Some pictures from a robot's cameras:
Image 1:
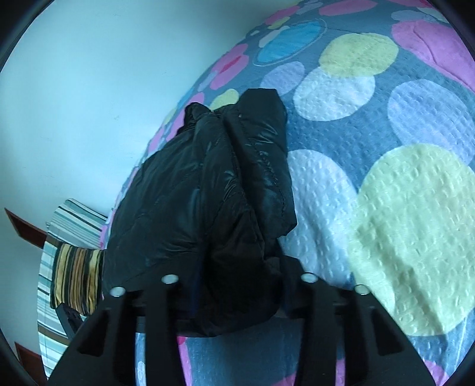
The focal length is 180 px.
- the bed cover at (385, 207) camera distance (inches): 3
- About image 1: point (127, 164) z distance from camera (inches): 30
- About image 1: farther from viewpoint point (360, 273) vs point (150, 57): point (150, 57)
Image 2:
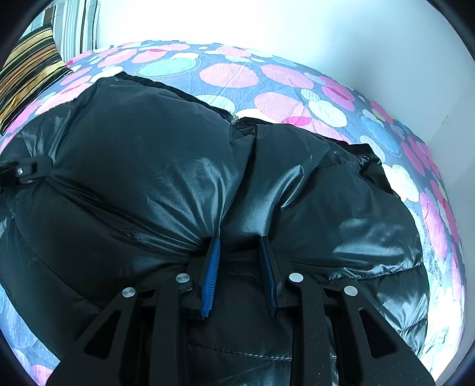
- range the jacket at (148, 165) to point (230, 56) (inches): 20
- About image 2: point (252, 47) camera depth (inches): 21
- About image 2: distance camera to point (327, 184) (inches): 5
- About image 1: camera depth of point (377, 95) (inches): 4
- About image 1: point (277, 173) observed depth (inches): 5
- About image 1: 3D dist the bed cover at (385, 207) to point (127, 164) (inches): 38
